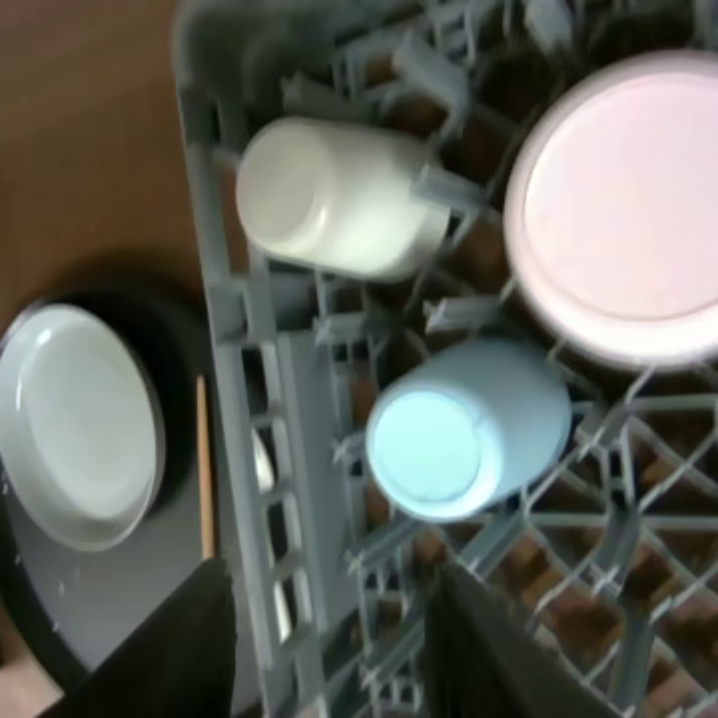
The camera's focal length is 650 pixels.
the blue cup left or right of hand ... right
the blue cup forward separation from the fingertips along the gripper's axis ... 13.6 centimetres
